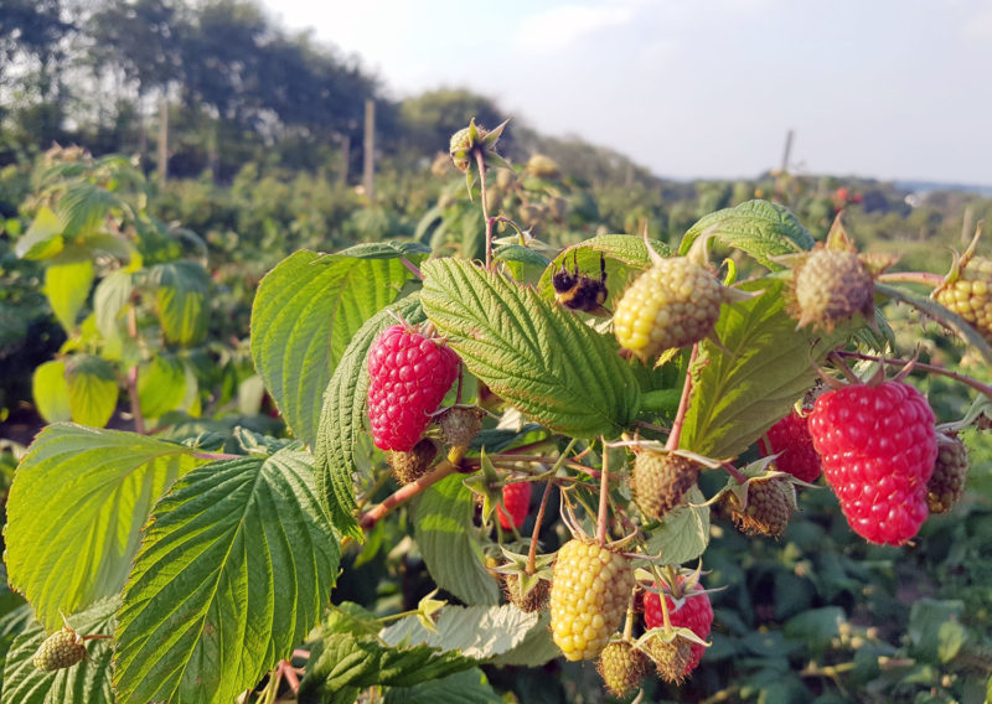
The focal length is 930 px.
For the ripe red raspberry at pixel x=877, y=456, the width is 0.8 in.
For the unripe green raspberry at pixel x=588, y=598, the width is 0.5 in.
The maximum extent of the unripe green raspberry at pixel x=588, y=598 is roughly 0.8 in.
